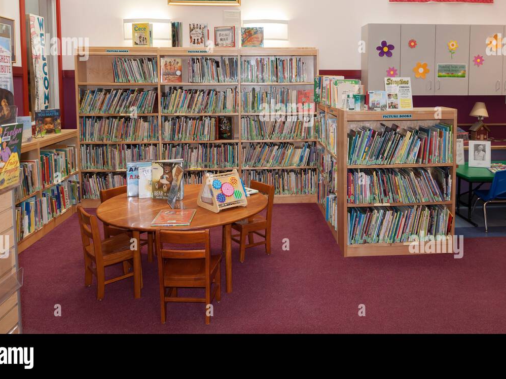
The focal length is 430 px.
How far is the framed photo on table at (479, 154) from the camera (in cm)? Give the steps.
Endpoints: (479, 140), (479, 167)
Physical span ≈ 33.9 cm
Span in pixels = 167 − 140 = 27 px
Distance from the camera = focal length × physical span ÷ span in pixels = 430 × 33.9 ÷ 27 = 539.9 cm
